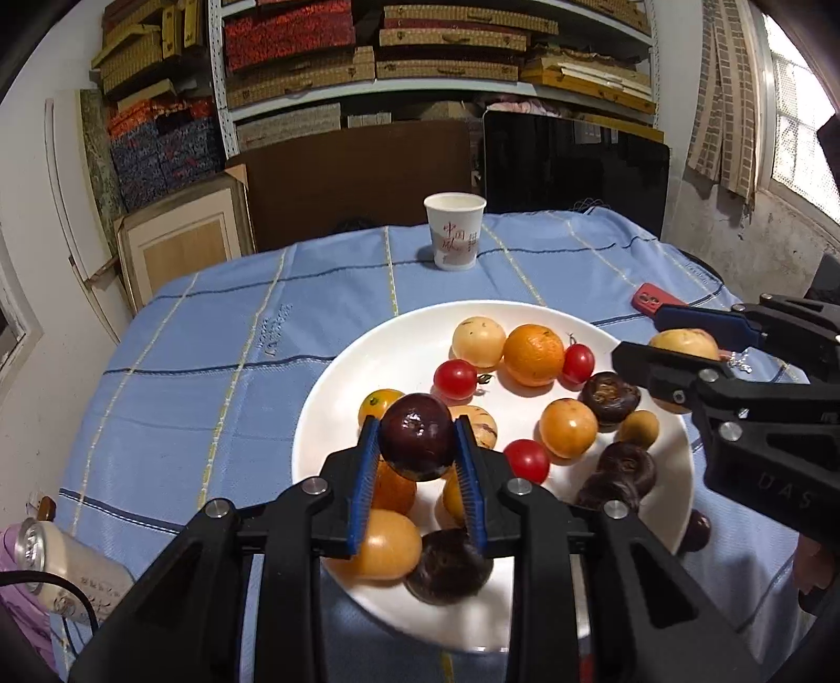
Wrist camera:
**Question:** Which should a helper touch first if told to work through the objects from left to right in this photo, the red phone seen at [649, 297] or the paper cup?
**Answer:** the paper cup

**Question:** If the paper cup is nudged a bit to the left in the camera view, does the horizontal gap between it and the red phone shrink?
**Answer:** no

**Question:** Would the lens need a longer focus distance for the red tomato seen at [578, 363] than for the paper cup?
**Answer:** no

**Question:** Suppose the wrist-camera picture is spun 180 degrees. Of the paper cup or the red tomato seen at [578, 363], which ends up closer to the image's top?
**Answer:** the red tomato

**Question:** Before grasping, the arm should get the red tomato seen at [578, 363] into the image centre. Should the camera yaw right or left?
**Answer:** right

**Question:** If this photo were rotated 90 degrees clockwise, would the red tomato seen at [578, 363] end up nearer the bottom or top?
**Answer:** bottom

